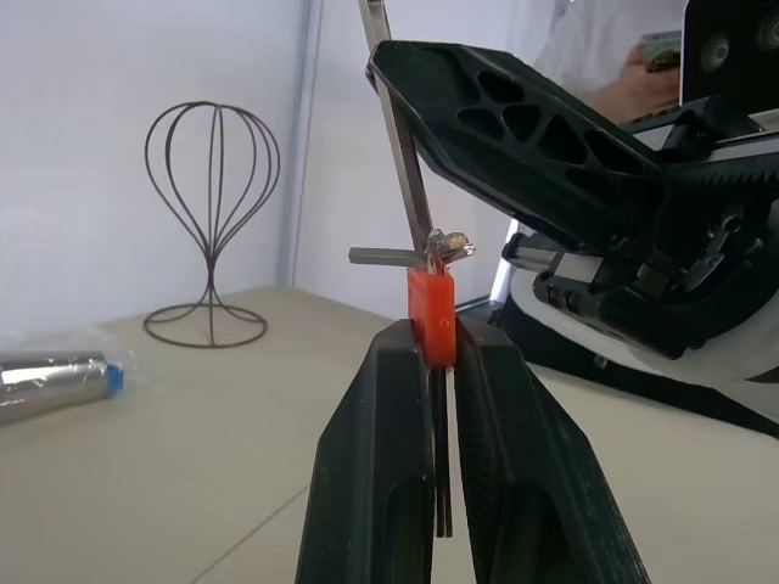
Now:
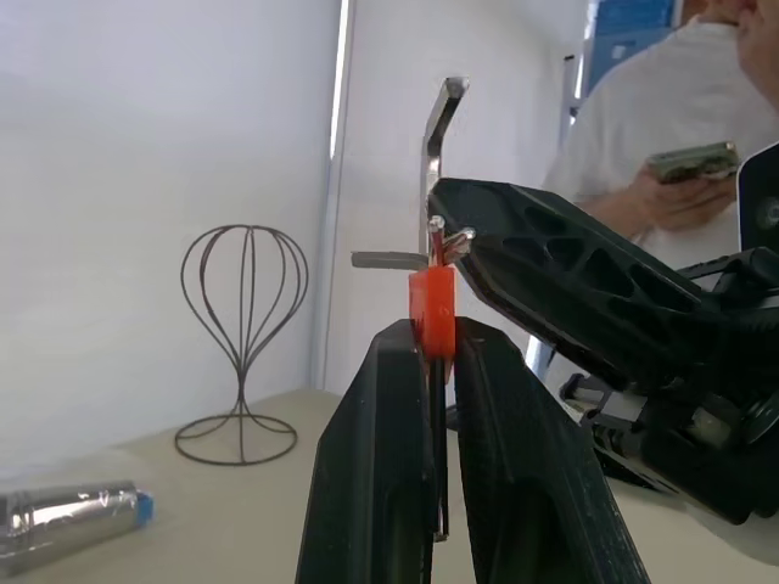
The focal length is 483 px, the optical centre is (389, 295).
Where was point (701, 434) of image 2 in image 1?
moved
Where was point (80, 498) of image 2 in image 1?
[49, 362]
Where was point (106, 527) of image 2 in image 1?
[77, 392]
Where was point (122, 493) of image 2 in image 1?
[91, 361]
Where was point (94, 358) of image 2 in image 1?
[54, 237]
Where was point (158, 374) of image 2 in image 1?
[124, 257]
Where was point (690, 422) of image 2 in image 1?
moved
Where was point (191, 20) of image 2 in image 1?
out of view
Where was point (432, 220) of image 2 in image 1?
on the gripper
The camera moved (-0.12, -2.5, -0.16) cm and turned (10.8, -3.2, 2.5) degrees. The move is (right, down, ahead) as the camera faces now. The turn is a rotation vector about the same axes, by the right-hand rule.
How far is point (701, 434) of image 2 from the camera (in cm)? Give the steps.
Same point in image 1: it moved, so can't triangulate
Depth by eye ≈ 10.1 cm
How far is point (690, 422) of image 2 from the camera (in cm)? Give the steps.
Same point in image 1: it moved, so can't triangulate
Depth by eye ≈ 10.1 cm
